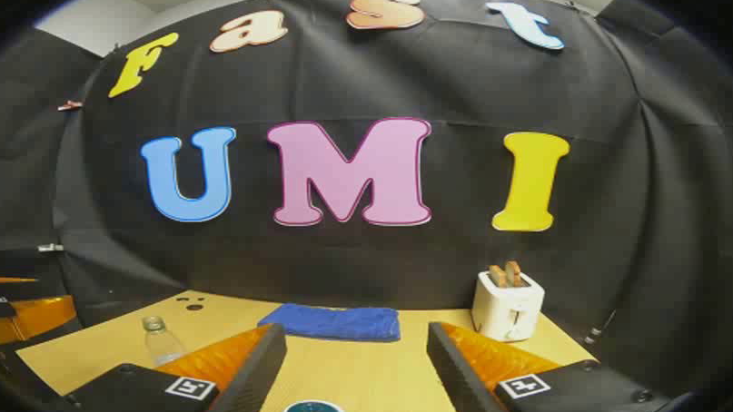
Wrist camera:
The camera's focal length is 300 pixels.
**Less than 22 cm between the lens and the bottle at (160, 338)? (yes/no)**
no

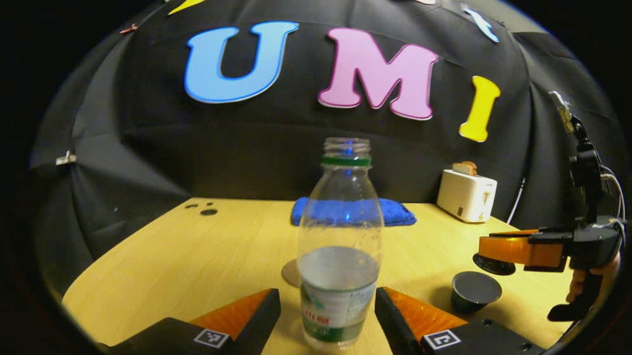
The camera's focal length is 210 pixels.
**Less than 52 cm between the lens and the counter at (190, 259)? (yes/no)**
yes

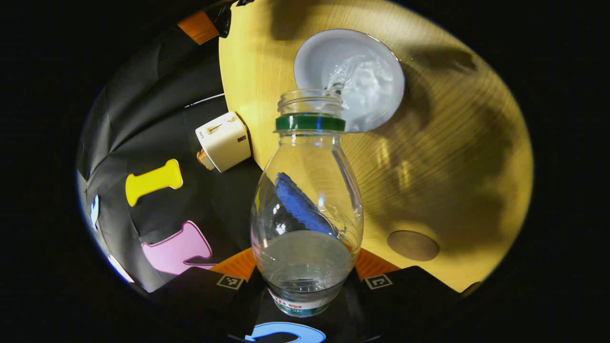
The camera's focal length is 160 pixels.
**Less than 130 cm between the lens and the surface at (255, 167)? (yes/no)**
yes

